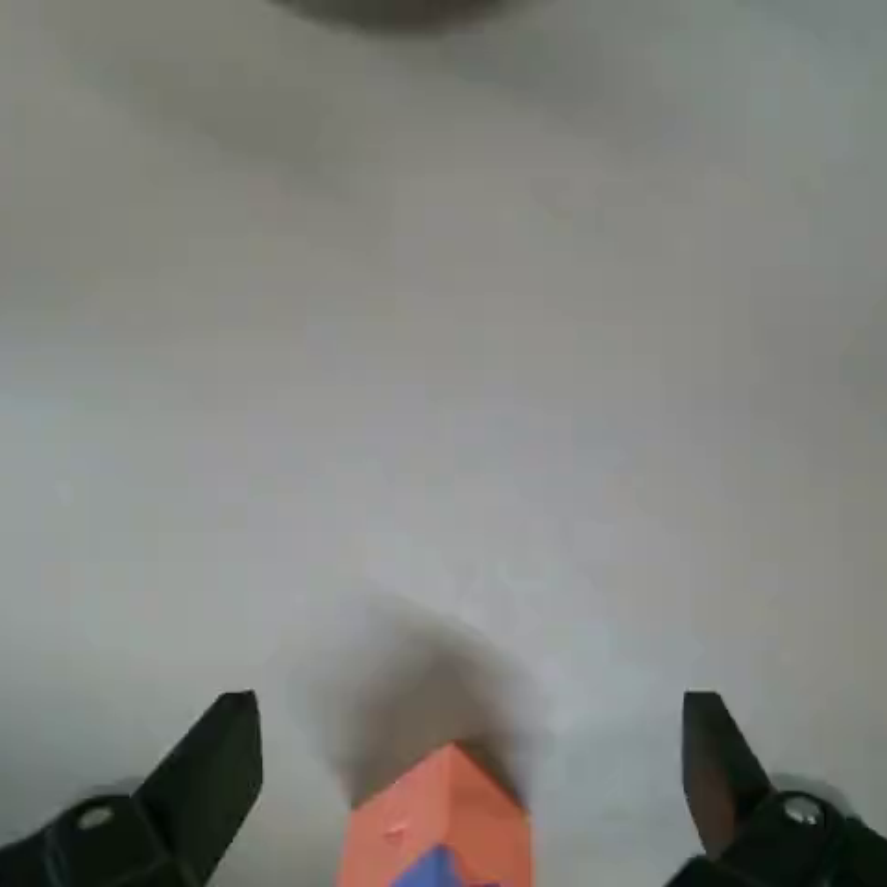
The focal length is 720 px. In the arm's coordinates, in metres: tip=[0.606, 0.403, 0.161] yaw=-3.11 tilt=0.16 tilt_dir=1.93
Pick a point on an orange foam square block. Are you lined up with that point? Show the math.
Orange foam square block: at (446, 802)
Going straight down, the gripper lands at: (478, 480)
Error right in the picture ≈ -0.016 m
Error up in the picture ≈ -0.129 m
Picture right, in the arm's axes = (cos(yaw), sin(yaw)) = (cos(-3.11), sin(-3.11)) = (-1.000, -0.032)
Picture up, in the arm's axes = (-sin(yaw), cos(yaw)) = (0.032, -1.000)
Move = error right · picture right + error up · picture up = -0.016 · (-1.000, -0.032) + (-0.129) · (0.032, -1.000) = (0.012, 0.130) m
New position = tip + move = (0.606, 0.403) + (0.012, 0.130) = (0.618, 0.533) m
Length of the move = √(0.012² + 0.130²) = 0.131 m
Lined up (within 0.02 m)? 0.131 ≥ 0.02, so no
